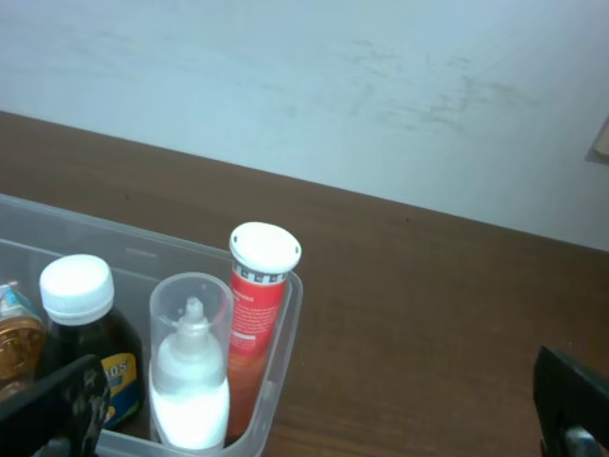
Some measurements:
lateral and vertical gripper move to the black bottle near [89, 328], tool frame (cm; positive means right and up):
-10.4, -5.5
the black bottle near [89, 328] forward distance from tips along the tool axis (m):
0.087
